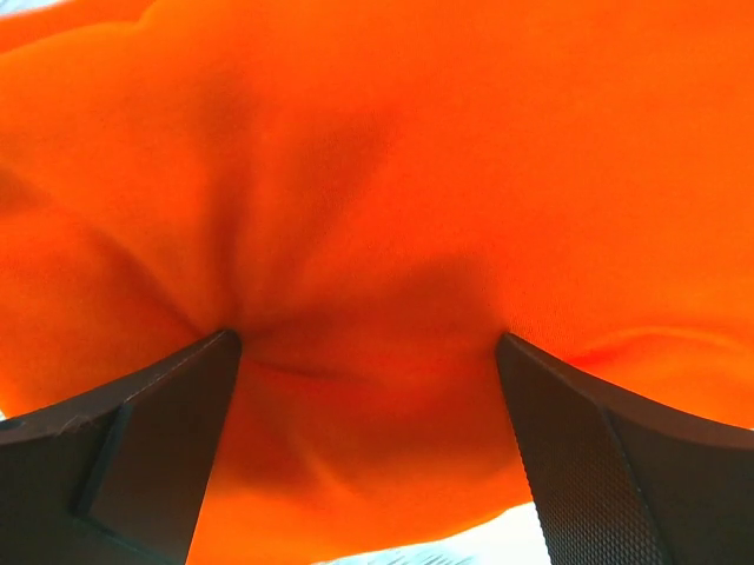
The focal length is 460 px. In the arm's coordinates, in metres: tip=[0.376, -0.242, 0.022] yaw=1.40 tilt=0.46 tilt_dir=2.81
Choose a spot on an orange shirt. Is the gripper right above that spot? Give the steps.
Orange shirt: at (370, 185)
Spot straight below the gripper: (363, 342)
Gap right in the picture ≈ 0.001 m
Gap up in the picture ≈ 0.051 m
Picture right, in the arm's axes = (cos(yaw), sin(yaw)) = (cos(1.40), sin(1.40)) = (0.170, 0.985)
Picture up, in the arm's axes = (-sin(yaw), cos(yaw)) = (-0.985, 0.170)
Move = gap right × picture right + gap up × picture up = 0.001 × (0.170, 0.985) + 0.051 × (-0.985, 0.170) = (-0.050, 0.010) m
Goal = tip + move = (0.376, -0.242) + (-0.050, 0.010) = (0.326, -0.232) m
Distance to move = √((-0.050)² + 0.010²) = 0.051 m
Lined up (within 0.02 m)? 0.051 ≥ 0.02, so no
